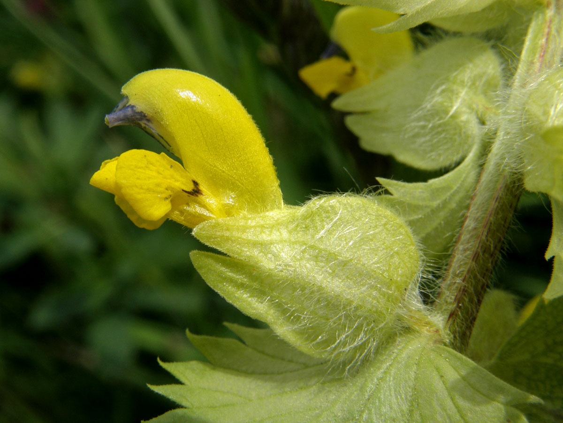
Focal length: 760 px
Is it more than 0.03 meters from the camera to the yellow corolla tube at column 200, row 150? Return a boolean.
true
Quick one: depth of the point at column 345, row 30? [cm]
approx. 6.4 centimeters
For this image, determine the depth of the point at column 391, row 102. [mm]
approx. 59 millimeters
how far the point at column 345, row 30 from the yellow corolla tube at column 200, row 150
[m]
approx. 0.022 meters
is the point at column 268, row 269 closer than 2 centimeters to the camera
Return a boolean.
false
